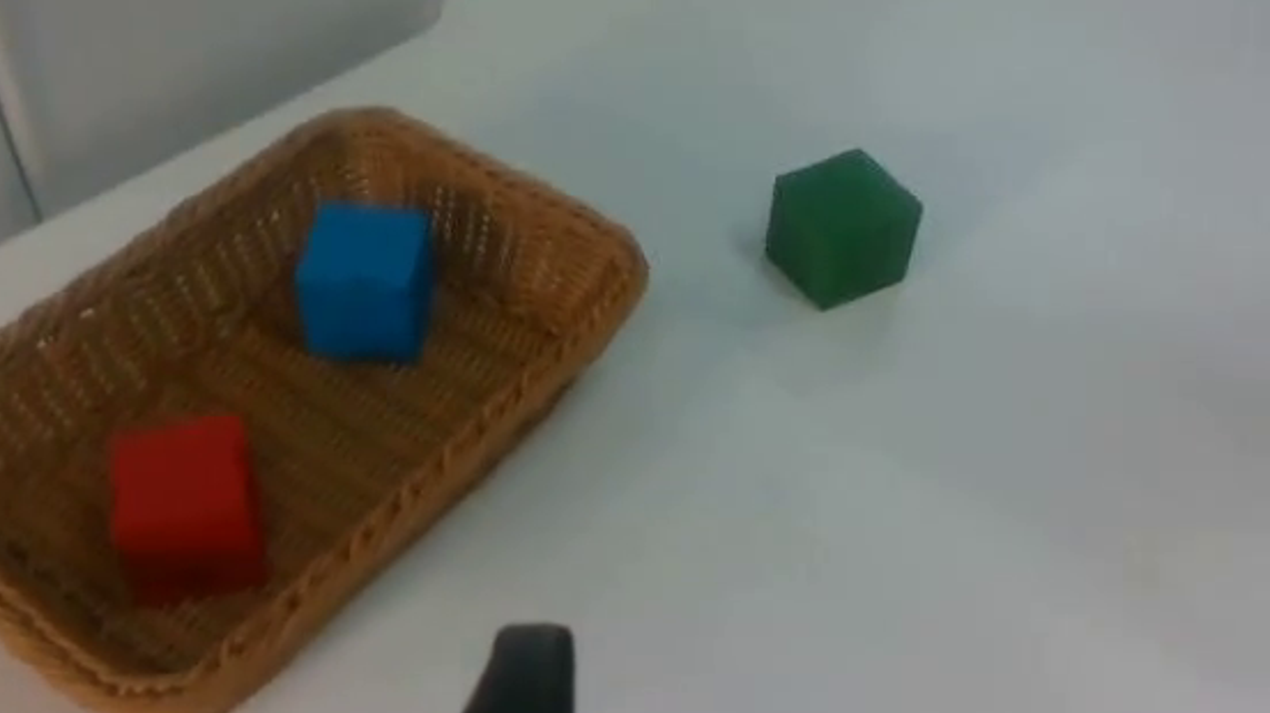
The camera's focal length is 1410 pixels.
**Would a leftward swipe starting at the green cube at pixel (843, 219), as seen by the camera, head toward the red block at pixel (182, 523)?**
yes

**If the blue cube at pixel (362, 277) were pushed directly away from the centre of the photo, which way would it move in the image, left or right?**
left

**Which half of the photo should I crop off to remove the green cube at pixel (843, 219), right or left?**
right

